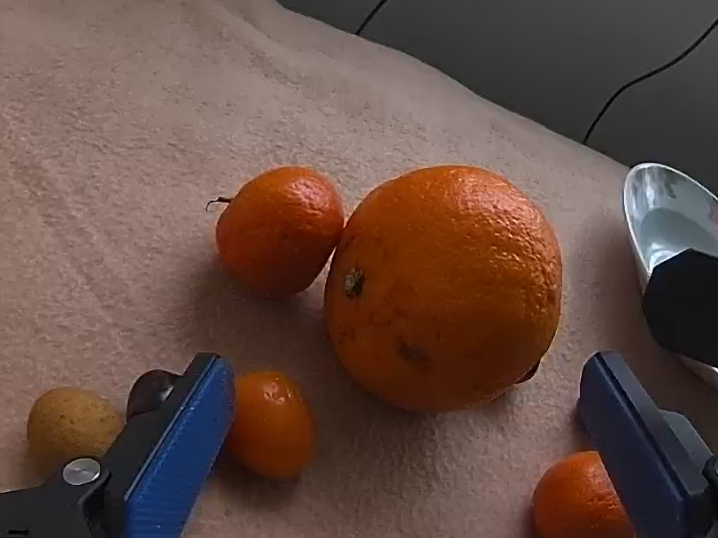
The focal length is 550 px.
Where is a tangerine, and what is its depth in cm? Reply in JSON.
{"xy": [280, 230], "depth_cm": 14.8}
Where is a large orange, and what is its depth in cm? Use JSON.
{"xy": [443, 288], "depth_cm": 13.2}
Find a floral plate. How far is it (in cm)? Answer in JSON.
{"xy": [665, 228], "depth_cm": 30.7}
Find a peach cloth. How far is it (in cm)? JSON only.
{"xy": [23, 122], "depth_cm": 15.6}
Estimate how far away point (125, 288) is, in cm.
14.1
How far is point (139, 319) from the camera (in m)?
0.138
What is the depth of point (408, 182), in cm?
15.0
